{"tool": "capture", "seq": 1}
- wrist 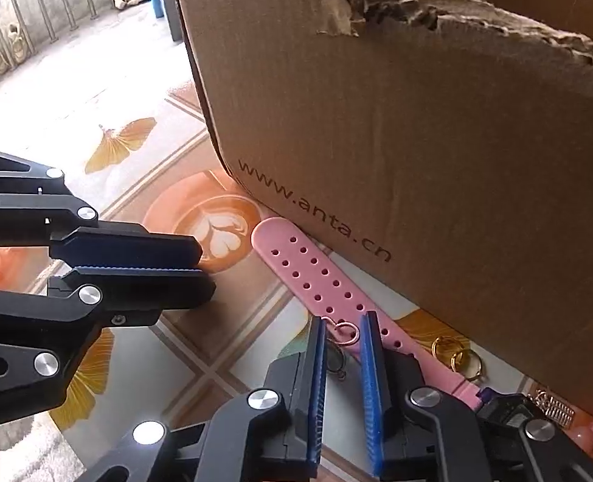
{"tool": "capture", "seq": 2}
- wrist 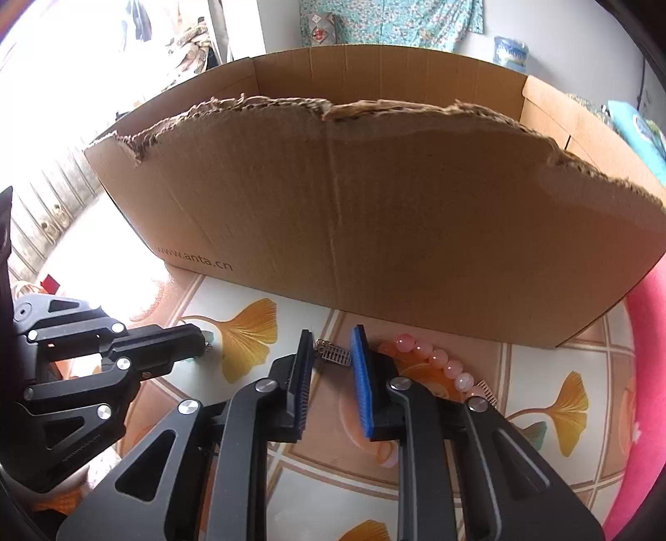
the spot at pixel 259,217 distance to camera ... 9.3 centimeters.
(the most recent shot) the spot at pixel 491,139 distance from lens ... 4.3 centimeters.
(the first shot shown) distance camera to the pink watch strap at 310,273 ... 14.7 centimeters.
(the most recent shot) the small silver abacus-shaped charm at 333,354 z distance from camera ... 12.7 centimeters.
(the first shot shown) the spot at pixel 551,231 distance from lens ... 6.9 centimeters.
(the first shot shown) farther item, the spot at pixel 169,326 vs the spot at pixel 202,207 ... The spot at pixel 202,207.
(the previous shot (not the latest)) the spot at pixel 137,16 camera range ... 161.5 centimeters.
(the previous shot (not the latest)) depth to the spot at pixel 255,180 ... 15.8 centimeters.
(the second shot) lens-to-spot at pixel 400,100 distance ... 21.1 centimeters.
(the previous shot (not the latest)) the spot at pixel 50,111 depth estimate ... 117.1 centimeters.
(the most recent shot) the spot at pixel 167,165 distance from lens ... 8.0 centimeters.
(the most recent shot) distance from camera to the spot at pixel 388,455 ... 9.5 centimeters.
